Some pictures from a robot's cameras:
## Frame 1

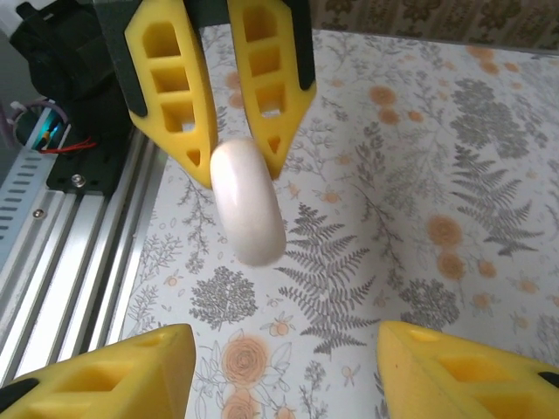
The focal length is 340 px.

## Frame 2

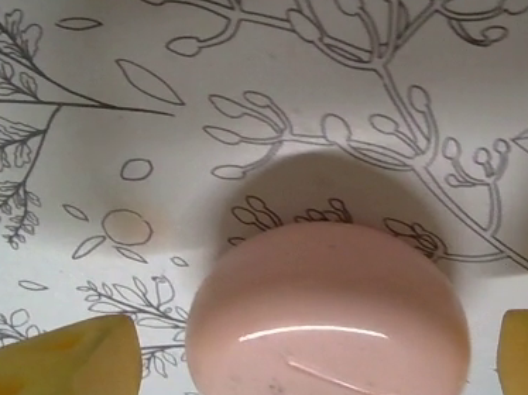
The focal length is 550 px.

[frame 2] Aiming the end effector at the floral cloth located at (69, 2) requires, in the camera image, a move up.
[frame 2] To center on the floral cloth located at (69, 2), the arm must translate left.
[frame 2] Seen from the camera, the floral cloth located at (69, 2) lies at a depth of 7.9 centimetres.
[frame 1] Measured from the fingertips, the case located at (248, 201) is 4.3 centimetres away.
